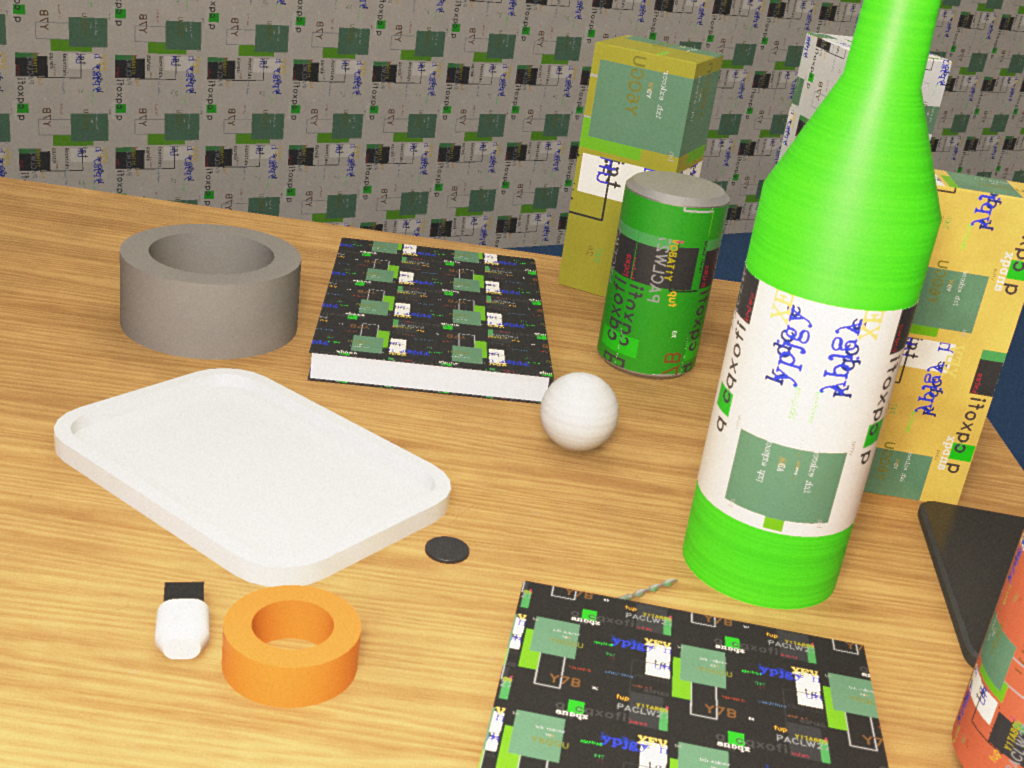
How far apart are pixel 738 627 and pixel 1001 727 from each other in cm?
11.4

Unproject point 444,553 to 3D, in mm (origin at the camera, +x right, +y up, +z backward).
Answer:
(-31, -79, -568)

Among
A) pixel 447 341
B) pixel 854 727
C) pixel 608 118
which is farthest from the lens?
pixel 608 118

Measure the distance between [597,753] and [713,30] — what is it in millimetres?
3872

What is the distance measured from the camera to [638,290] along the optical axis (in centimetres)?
76.3

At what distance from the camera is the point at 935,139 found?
189.71 inches

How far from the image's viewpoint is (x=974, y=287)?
628 millimetres

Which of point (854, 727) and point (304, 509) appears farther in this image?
point (304, 509)

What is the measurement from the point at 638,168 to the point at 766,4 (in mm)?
3505

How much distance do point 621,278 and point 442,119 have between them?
9.815 feet

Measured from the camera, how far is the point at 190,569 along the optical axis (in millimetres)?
533

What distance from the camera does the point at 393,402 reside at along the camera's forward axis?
70.8 centimetres

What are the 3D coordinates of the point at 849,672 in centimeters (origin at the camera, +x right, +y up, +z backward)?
(14.1, -12.0, -50.8)

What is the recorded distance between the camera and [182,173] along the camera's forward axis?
332.2 cm

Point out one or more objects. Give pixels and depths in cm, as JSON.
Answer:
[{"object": "box", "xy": [631, 136], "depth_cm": 86.4}, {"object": "can", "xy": [661, 273], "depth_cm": 75.4}]

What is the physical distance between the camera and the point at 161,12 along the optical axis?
311.4 cm

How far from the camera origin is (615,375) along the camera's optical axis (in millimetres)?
786

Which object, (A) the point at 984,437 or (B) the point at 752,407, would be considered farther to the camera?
(A) the point at 984,437
